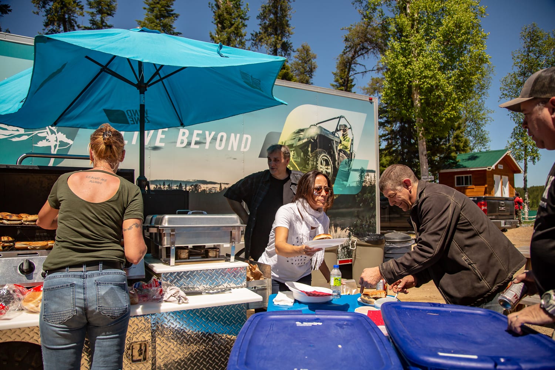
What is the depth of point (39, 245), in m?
2.452
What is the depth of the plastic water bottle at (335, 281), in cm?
280.7
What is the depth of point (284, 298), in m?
2.449
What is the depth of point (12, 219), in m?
2.527
